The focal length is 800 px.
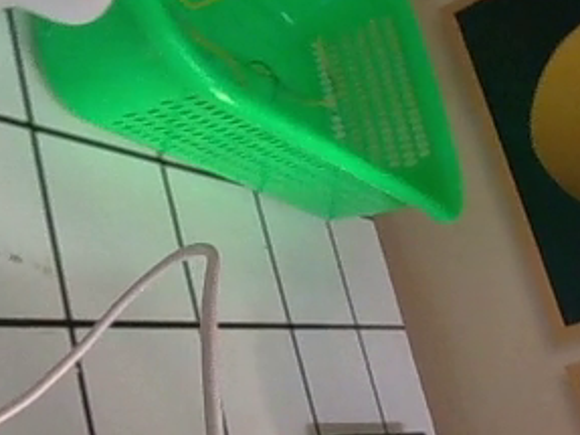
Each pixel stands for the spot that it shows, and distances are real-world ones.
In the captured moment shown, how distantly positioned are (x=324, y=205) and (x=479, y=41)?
28.7 cm

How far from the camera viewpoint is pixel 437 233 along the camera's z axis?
0.762 m

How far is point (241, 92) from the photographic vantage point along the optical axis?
0.365 m

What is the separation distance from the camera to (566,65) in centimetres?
72.9

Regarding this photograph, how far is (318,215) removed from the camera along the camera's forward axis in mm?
607

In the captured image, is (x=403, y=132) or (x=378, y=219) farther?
(x=378, y=219)

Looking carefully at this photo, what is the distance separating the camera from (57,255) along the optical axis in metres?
0.365

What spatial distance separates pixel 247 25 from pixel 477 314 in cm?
32.7

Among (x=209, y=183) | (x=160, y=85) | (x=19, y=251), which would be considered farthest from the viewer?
(x=209, y=183)

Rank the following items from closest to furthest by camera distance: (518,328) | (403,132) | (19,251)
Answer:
(19,251), (403,132), (518,328)

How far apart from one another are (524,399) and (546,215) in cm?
16.0

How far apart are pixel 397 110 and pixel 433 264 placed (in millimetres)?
173

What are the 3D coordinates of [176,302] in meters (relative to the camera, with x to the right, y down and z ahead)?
(-0.062, 0.046, 0.431)

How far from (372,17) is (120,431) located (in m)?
0.443

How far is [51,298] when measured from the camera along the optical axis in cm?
35.1

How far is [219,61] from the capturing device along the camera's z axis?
56.3 cm

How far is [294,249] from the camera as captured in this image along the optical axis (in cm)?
57.1

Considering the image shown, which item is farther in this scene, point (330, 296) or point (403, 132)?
point (403, 132)

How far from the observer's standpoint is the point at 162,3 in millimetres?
335

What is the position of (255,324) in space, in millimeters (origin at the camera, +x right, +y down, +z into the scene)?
(-22, 66, 490)

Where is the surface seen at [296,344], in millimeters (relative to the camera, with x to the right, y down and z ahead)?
(3, 84, 525)

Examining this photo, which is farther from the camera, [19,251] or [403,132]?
[403,132]

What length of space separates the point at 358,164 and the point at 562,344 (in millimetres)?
340
